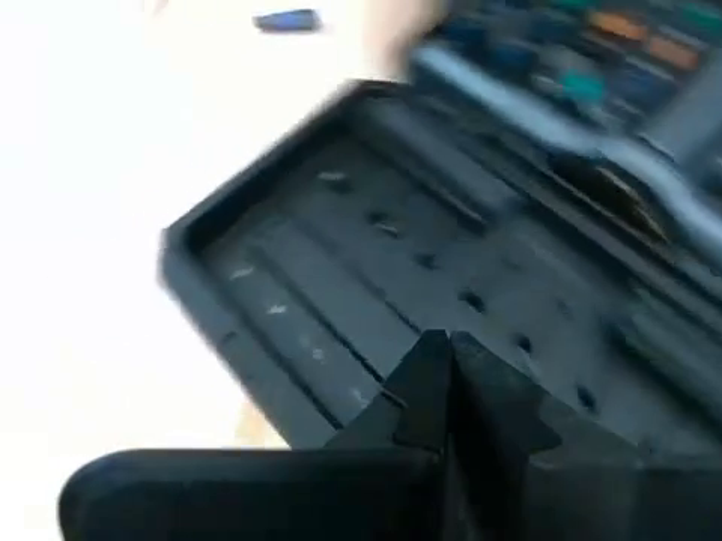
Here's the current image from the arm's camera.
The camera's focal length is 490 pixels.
Prompt: Is pixel x=137, y=232 farther from the camera than pixel x=57, y=45?
A) No
B) Yes
Response: A) No

Prompt: 8 centimeters: is pixel x=512, y=212 farther than that from the camera?
A) Yes
B) No
Response: A) Yes

Prompt: Give the depth of pixel x=166, y=182 relative to the camera.
A) 11.2 centimeters
B) 17.5 centimeters
C) 27.1 centimeters
Response: B) 17.5 centimeters

Prompt: depth from camera for pixel x=145, y=215
A) 36.6 centimeters
B) 17.1 centimeters
C) 78.2 centimeters
D) 167.5 centimeters
Response: B) 17.1 centimeters

